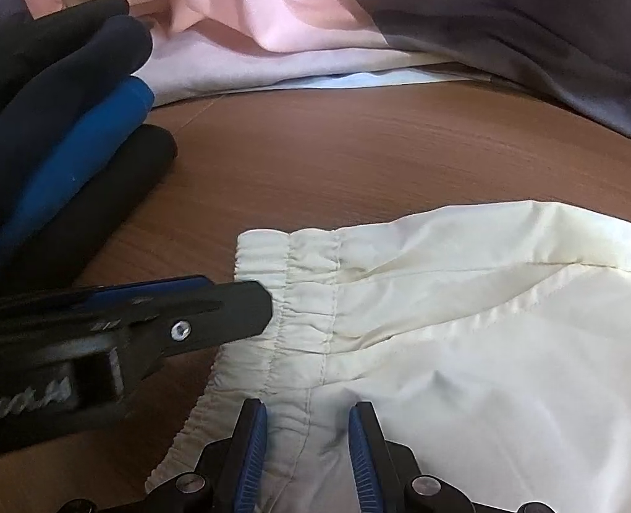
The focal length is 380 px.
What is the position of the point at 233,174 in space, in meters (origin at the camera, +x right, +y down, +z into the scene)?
(-0.058, -0.059, 0.263)

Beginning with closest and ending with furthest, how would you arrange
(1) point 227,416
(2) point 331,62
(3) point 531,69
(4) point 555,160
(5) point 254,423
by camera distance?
(5) point 254,423, (1) point 227,416, (4) point 555,160, (3) point 531,69, (2) point 331,62

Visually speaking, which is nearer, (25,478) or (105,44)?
(25,478)

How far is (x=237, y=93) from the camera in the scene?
381 mm

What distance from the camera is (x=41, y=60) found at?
0.634 feet

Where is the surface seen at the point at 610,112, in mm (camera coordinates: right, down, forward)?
(246, -132, 235)

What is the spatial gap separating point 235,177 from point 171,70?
23.0 centimetres

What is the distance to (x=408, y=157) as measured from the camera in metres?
0.24

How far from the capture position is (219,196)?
0.814ft

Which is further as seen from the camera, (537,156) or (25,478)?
(537,156)

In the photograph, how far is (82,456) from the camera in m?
0.14

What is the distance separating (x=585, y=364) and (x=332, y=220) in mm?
145

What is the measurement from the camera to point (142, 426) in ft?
0.48

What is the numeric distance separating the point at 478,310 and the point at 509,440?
0.05 m

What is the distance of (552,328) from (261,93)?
1.115 feet

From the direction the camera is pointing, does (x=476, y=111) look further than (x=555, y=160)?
Yes

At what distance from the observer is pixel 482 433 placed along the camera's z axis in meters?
0.11

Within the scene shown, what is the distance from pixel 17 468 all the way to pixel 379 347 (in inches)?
8.01

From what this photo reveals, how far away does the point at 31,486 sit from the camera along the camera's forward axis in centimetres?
12.8

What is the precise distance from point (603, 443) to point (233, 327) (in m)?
0.14

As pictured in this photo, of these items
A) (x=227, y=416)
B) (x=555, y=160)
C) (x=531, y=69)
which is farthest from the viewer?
(x=531, y=69)

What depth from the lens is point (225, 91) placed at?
384 mm

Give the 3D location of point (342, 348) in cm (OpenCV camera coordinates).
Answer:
(1.0, 3.5, 14.2)
